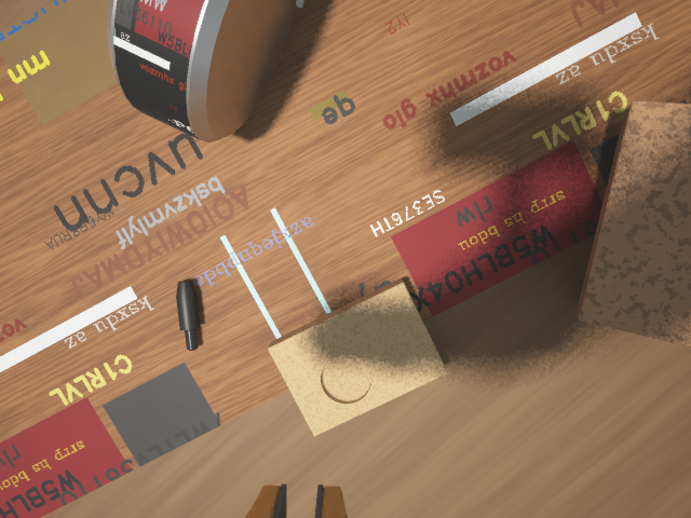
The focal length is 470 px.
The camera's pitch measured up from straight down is 6°.
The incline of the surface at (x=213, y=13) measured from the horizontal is 46°.
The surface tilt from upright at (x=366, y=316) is 90°.
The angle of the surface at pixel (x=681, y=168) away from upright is 65°.
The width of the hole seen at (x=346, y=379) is 2.4 cm.
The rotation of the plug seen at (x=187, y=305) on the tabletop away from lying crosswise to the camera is 86°.
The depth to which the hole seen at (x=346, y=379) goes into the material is 0.3 cm.
